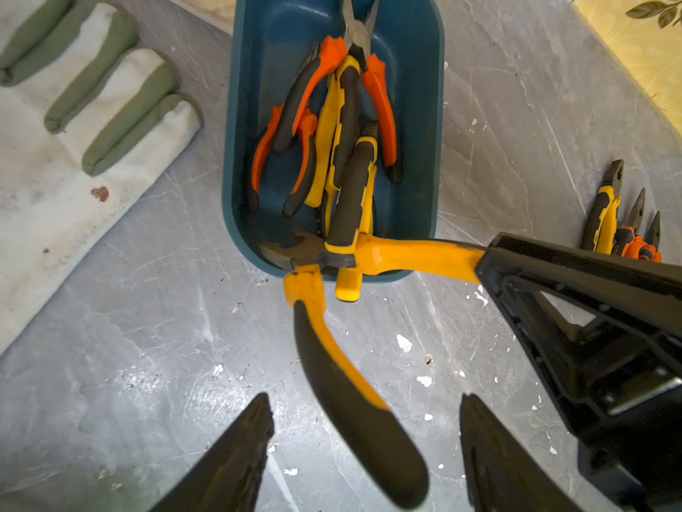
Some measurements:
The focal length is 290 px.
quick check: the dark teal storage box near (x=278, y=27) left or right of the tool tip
left
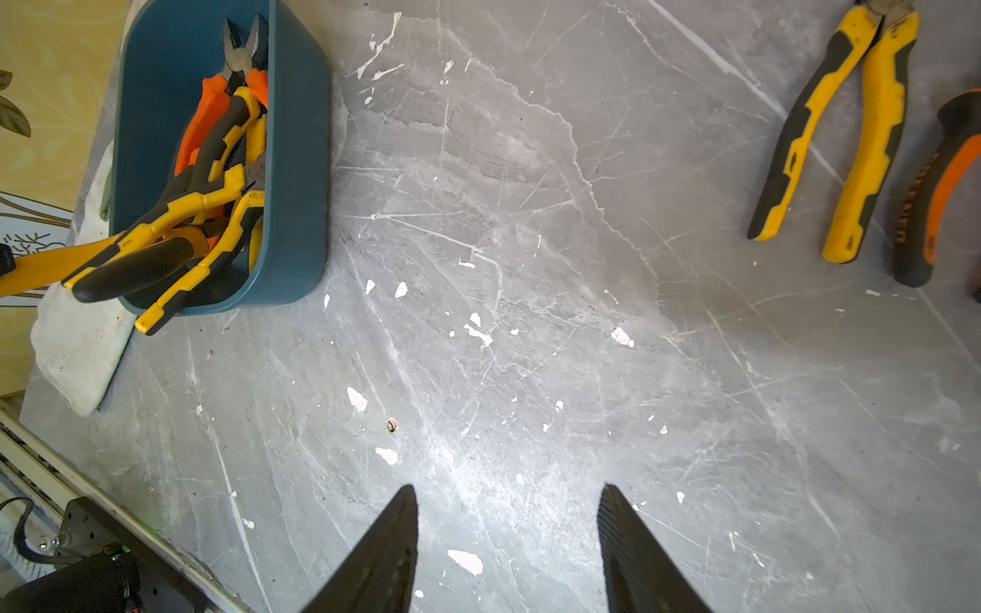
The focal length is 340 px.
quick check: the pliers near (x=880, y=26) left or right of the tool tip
right
